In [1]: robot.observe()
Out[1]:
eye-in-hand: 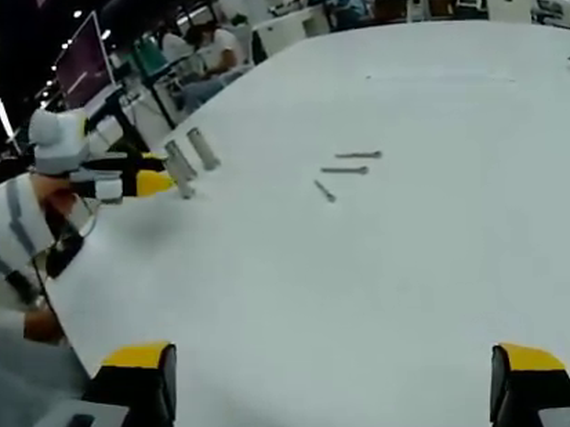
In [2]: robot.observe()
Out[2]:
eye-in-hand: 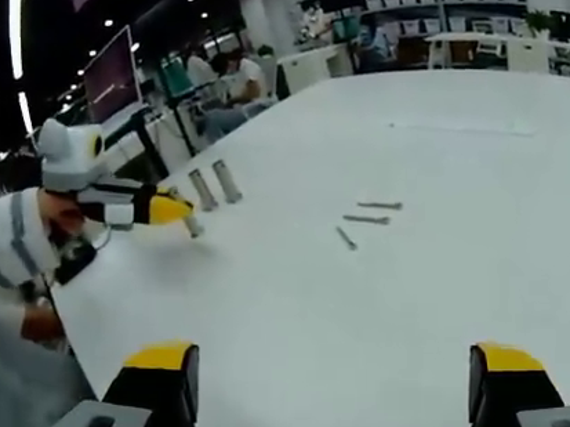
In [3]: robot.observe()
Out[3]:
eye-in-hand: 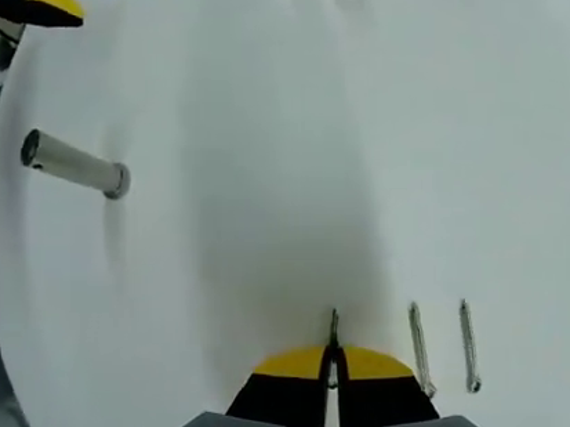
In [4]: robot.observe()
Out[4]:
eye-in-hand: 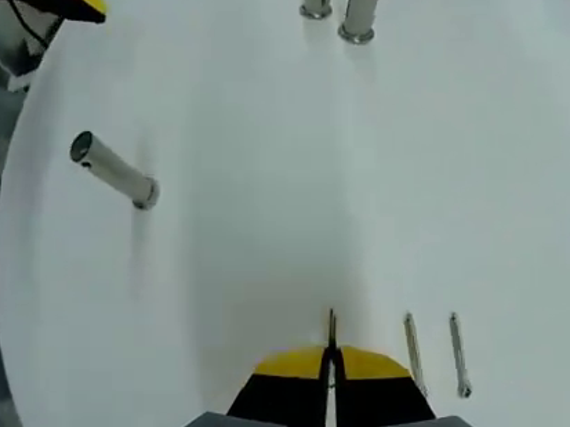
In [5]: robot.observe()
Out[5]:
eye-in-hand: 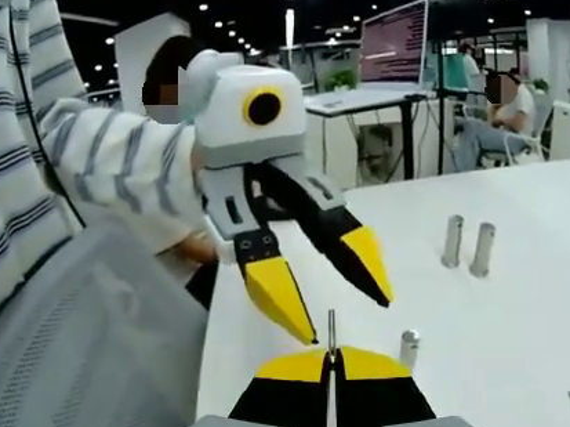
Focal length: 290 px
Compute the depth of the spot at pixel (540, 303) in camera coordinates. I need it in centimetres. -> Around 21.6 centimeters.
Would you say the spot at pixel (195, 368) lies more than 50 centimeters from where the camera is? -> No.
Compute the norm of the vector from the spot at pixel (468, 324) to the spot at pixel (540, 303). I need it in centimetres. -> Around 9.8 centimeters.
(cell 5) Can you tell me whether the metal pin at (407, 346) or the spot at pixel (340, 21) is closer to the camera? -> The metal pin at (407, 346).
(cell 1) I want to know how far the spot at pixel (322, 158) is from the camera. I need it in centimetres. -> Around 32.7 centimeters.
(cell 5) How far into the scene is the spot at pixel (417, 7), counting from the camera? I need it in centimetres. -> Around 52.2 centimeters.
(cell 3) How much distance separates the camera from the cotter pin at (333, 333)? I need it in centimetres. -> Around 11.8 centimeters.
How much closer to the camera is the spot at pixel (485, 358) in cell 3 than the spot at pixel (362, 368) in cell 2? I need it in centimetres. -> 6.2 centimeters.
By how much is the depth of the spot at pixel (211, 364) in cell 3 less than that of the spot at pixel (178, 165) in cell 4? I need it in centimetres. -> 3.9 centimeters.
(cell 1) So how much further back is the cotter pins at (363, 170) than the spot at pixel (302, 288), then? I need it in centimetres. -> Around 7.0 centimeters.
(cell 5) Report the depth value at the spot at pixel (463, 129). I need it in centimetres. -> Around 182.8 centimeters.
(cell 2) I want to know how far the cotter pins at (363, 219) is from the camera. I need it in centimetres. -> Around 30.3 centimeters.
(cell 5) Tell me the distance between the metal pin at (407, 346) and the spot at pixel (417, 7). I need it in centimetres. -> Around 72.1 centimeters.
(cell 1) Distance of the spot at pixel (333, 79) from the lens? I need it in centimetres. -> Around 52.3 centimeters.
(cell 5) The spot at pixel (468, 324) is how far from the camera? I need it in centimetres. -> Around 23.2 centimeters.
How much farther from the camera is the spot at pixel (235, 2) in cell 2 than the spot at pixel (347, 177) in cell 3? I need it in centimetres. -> 476.2 centimeters.
